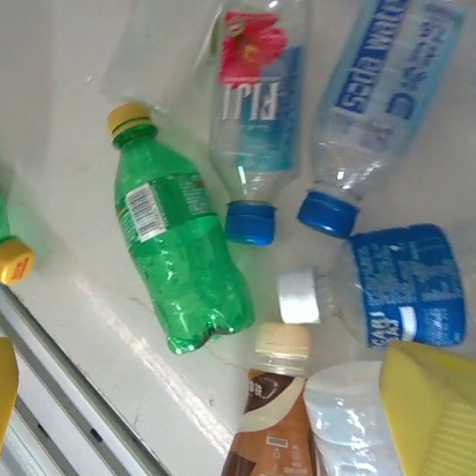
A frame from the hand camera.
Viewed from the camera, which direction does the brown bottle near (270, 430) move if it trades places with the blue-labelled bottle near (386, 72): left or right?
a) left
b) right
b
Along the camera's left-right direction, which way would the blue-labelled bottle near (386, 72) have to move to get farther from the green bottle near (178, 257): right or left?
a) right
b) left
a
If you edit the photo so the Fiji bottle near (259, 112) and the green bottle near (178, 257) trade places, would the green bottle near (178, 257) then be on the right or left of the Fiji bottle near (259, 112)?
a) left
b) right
b
